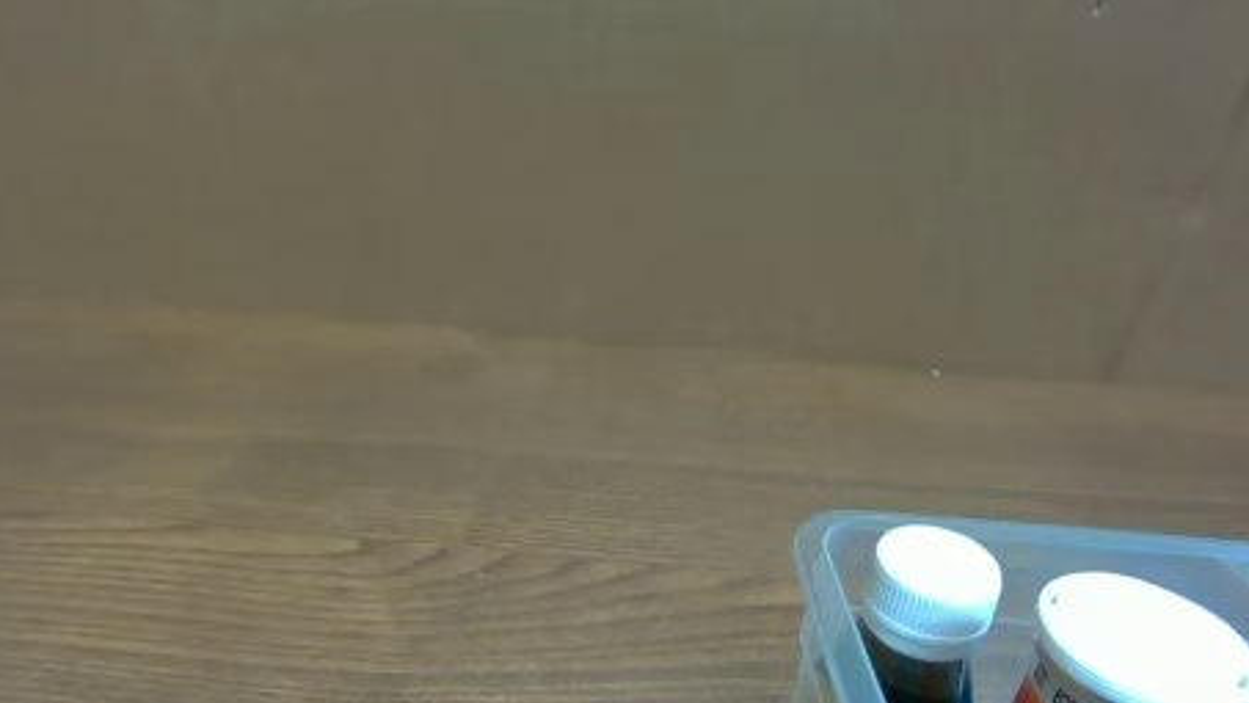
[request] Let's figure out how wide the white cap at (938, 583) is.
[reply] ~0.029 m
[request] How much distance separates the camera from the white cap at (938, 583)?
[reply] ~0.209 m
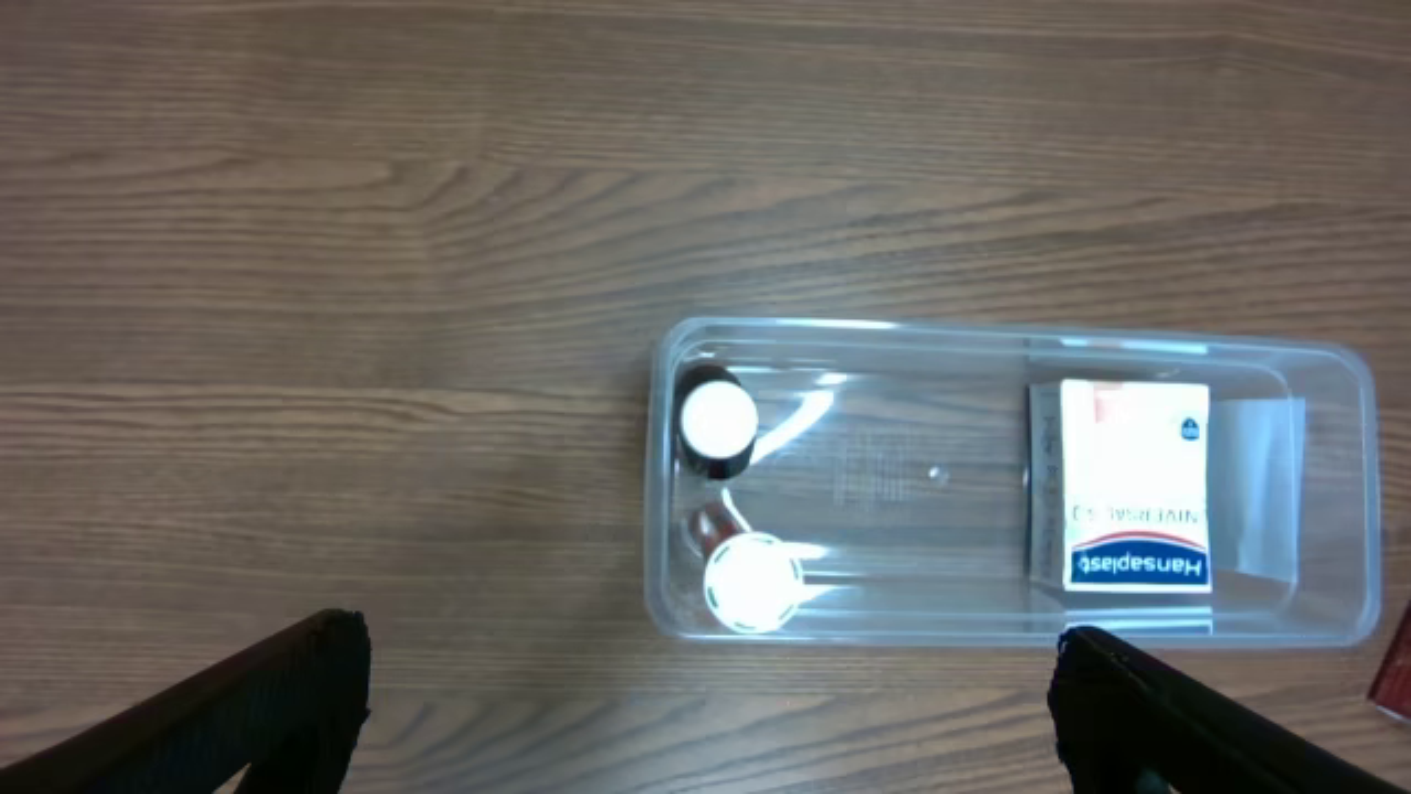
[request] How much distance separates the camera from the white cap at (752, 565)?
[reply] ~0.243 m
